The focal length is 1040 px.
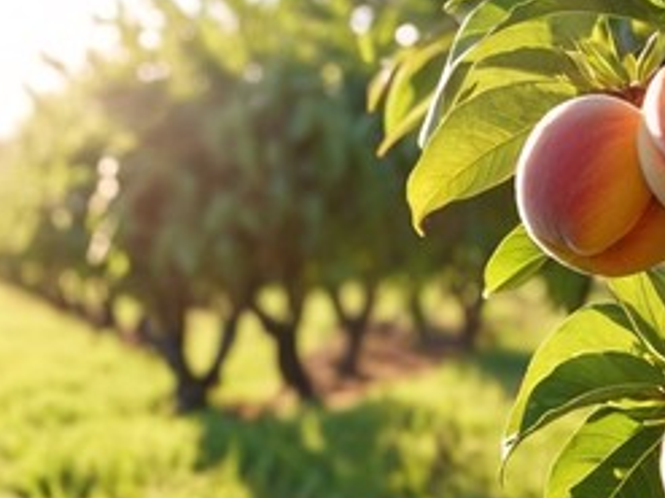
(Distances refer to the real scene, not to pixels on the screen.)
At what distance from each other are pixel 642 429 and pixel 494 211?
353mm

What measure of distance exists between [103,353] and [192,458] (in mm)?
8209

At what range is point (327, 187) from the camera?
708cm

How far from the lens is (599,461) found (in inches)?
48.3

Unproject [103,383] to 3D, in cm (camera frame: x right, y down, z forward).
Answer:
(-226, 134, 1009)

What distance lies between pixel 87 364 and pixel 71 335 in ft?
19.4

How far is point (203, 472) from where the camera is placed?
5.60 meters

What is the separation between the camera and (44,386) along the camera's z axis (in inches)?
379

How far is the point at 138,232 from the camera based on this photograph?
299 inches

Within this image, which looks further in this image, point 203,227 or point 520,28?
point 203,227

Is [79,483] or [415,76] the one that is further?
[79,483]

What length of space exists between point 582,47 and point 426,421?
6214mm

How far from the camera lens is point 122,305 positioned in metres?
26.3

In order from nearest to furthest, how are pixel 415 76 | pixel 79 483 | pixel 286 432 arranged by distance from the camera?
pixel 415 76 → pixel 79 483 → pixel 286 432

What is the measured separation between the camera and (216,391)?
10.3 meters

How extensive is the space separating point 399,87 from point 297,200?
18.3 ft

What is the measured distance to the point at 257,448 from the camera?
603 cm

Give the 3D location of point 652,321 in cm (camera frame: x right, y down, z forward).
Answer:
(35, 8, 123)

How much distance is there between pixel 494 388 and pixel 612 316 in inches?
322

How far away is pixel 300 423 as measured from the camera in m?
6.98

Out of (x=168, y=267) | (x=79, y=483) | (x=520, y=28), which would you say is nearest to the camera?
(x=520, y=28)

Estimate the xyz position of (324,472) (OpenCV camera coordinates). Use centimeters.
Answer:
(-5, 119, 559)
